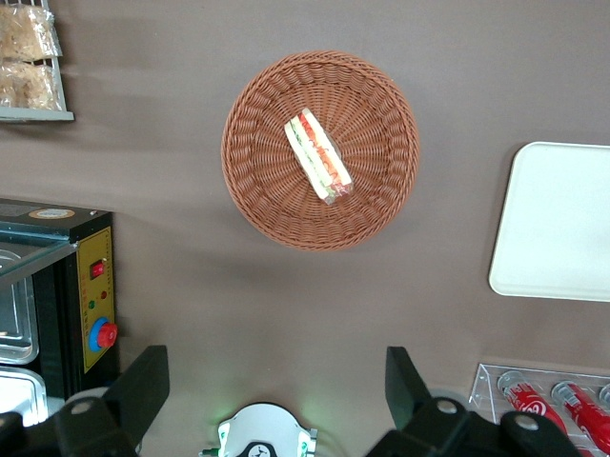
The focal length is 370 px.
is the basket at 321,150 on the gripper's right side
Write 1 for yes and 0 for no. 1
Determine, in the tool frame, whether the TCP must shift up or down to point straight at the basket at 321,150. Up.
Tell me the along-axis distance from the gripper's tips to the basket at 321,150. 36.8 centimetres forward.
